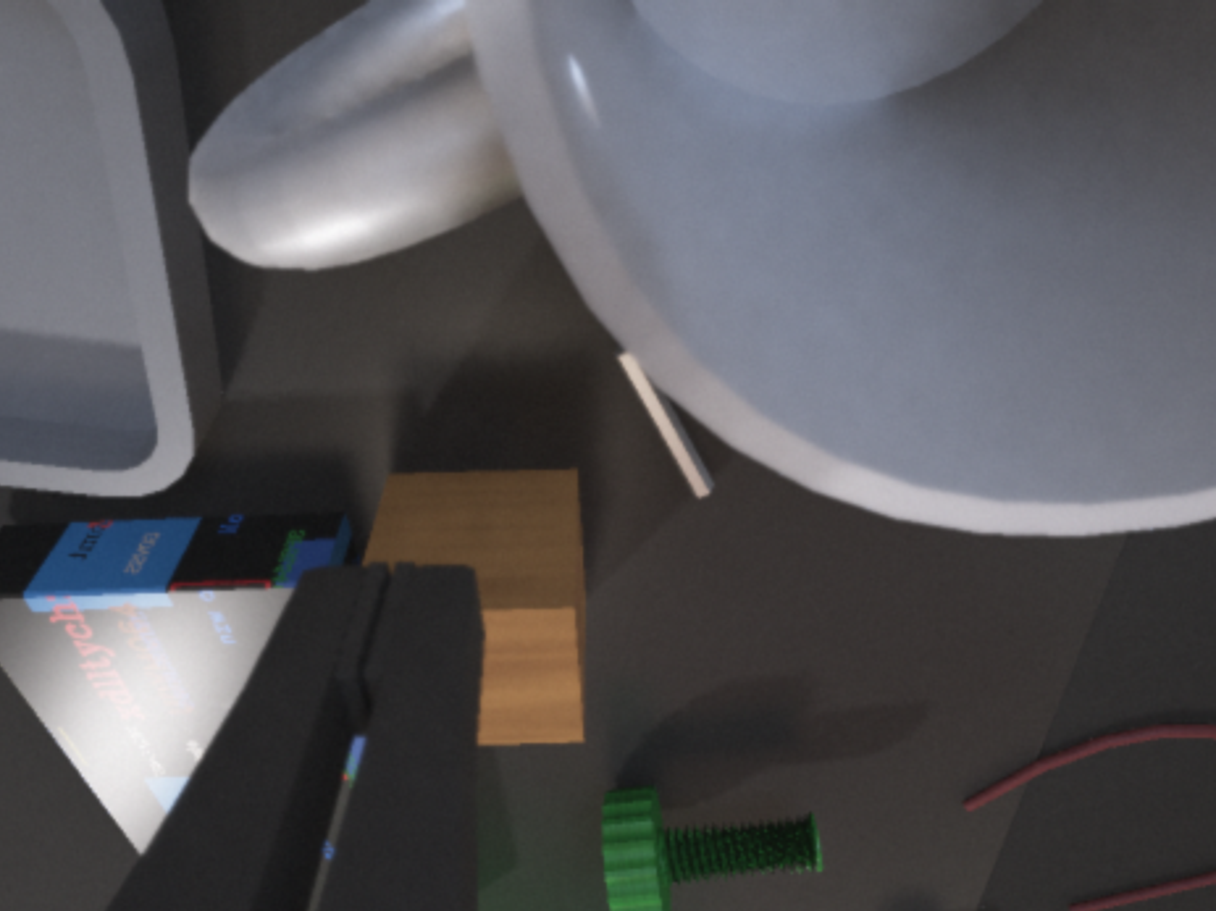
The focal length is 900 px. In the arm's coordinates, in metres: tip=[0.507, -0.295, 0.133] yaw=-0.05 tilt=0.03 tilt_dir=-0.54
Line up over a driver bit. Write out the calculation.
Driver bit: at (665, 423)
Where the gripper would land: (471, 280)
Error right in the image ≈ 0.034 m
Error up in the image ≈ -0.029 m
Image right, in the arm's axes = (cos(yaw), sin(yaw)) = (cos(-0.05), sin(-0.05)) = (0.999, -0.050)
Image up, in the arm's axes = (-sin(yaw), cos(yaw)) = (0.050, 0.999)
Move = error right × image right + error up × image up = 0.034 × (0.999, -0.050) + (-0.029) × (0.050, 0.999) = (0.033, -0.031) m
Goal = tip + move = (0.507, -0.295) + (0.033, -0.031) = (0.540, -0.326) m
Length of the move = √(0.033² + (-0.031)²) = 0.045 m
Lined up before moving (within 0.02 m)? 0.045 ≥ 0.02, so no
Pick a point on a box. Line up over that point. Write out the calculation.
Box: at (145, 641)
Where the gripper would land: (471, 280)
Error right in the image ≈ -0.073 m
Error up in the image ≈ -0.067 m
Image right, in the arm's axes = (cos(yaw), sin(yaw)) = (cos(-0.05), sin(-0.05)) = (0.999, -0.050)
Image up, in the arm's axes = (-sin(yaw), cos(yaw)) = (0.050, 0.999)
Move = error right × image right + error up × image up = -0.073 × (0.999, -0.050) + (-0.067) × (0.050, 0.999) = (-0.076, -0.063) m
Goal = tip + move = (0.507, -0.295) + (-0.076, -0.063) = (0.431, -0.358) m
Length of the move = √((-0.076)² + (-0.063)²) = 0.099 m
Lined up before moving (within 0.02 m)? 0.099 ≥ 0.02, so no
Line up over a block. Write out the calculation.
Block: at (516, 584)
Where the gripper would land: (471, 280)
Error right in the image ≈ 0.005 m
Error up in the image ≈ -0.043 m
Image right, in the arm's axes = (cos(yaw), sin(yaw)) = (cos(-0.05), sin(-0.05)) = (0.999, -0.050)
Image up, in the arm's axes = (-sin(yaw), cos(yaw)) = (0.050, 0.999)
Move = error right × image right + error up × image up = 0.005 × (0.999, -0.050) + (-0.043) × (0.050, 0.999) = (0.003, -0.043) m
Goal = tip + move = (0.507, -0.295) + (0.003, -0.043) = (0.510, -0.338) m
Length of the move = √(0.003² + (-0.043)²) = 0.043 m
Lined up before moving (within 0.02 m)? 0.043 ≥ 0.02, so no
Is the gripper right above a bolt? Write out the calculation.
Bolt: at (686, 854)
Where the gripper would land: (471, 280)
Error right in the image ≈ 0.040 m
Error up in the image ≈ -0.159 m
Image right, in the arm's axes = (cos(yaw), sin(yaw)) = (cos(-0.05), sin(-0.05)) = (0.999, -0.050)
Image up, in the arm's axes = (-sin(yaw), cos(yaw)) = (0.050, 0.999)
Move = error right × image right + error up × image up = 0.040 × (0.999, -0.050) + (-0.159) × (0.050, 0.999) = (0.032, -0.161) m
Goal = tip + move = (0.507, -0.295) + (0.032, -0.161) = (0.539, -0.456) m
Length of the move = √(0.032² + (-0.161)²) = 0.164 m
Lined up (within 0.02 m)? 0.164 ≥ 0.02, so no
